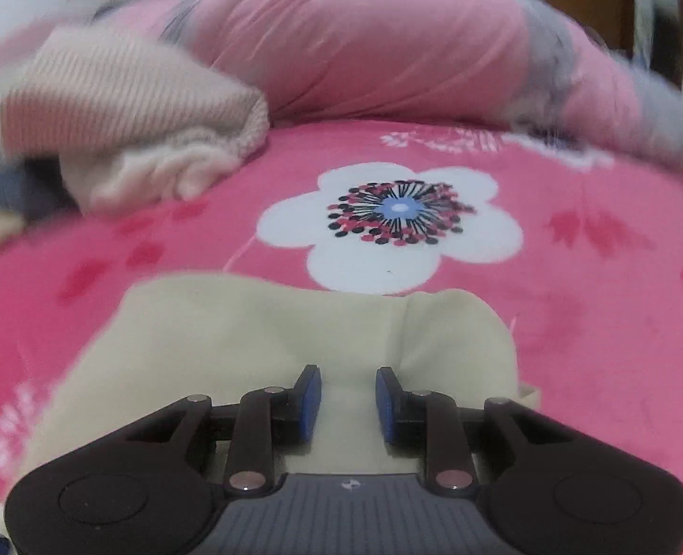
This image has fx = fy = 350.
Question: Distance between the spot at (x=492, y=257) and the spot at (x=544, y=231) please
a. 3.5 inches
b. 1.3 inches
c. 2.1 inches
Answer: a. 3.5 inches

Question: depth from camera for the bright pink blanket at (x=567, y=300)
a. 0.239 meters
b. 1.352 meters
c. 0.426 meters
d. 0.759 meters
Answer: a. 0.239 meters

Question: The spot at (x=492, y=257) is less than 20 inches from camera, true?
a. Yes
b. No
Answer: a. Yes

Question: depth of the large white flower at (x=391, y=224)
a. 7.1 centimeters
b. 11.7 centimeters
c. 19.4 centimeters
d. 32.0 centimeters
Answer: d. 32.0 centimeters

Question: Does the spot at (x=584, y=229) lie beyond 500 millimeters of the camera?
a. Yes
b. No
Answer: b. No

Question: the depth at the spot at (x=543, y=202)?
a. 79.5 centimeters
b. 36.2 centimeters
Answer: b. 36.2 centimeters

